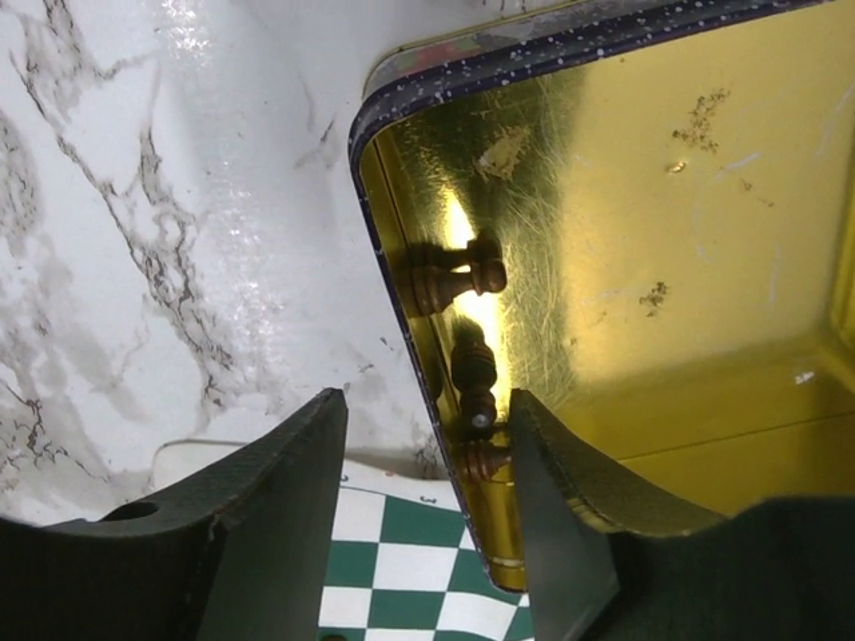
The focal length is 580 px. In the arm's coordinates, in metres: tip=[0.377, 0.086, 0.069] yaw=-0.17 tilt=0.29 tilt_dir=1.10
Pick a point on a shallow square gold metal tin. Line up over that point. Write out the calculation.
Shallow square gold metal tin: at (726, 163)
Spot straight below the gripper: (420, 326)
Offset right in the image ≈ 0.091 m
Offset up in the image ≈ 0.044 m
Image right, in the arm's axes = (cos(yaw), sin(yaw)) = (cos(-0.17), sin(-0.17)) = (0.986, -0.169)
Image up, in the arm's axes = (-sin(yaw), cos(yaw)) = (0.169, 0.986)
Move = offset right × image right + offset up × image up = 0.091 × (0.986, -0.169) + 0.044 × (0.169, 0.986) = (0.097, 0.028) m
New position = tip + move = (0.377, 0.086) + (0.097, 0.028) = (0.474, 0.114) m
Distance to move = √(0.097² + 0.028²) = 0.101 m
Lined up already (within 0.02 m)? 0.101 ≥ 0.02, so no
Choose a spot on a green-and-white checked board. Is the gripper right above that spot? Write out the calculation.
Green-and-white checked board: at (408, 593)
Spot straight below the gripper: (420, 326)
Offset right in the image ≈ -0.011 m
Offset up in the image ≈ -0.174 m
Image right, in the arm's axes = (cos(yaw), sin(yaw)) = (cos(-0.17), sin(-0.17)) = (0.986, -0.169)
Image up, in the arm's axes = (-sin(yaw), cos(yaw)) = (0.169, 0.986)
Move = offset right × image right + offset up × image up = -0.011 × (0.986, -0.169) + (-0.174) × (0.169, 0.986) = (-0.040, -0.170) m
New position = tip + move = (0.377, 0.086) + (-0.040, -0.170) = (0.337, -0.084) m
Distance to move = √((-0.040)² + (-0.170)²) = 0.175 m
Lined up (within 0.02 m)? 0.175 ≥ 0.02, so no
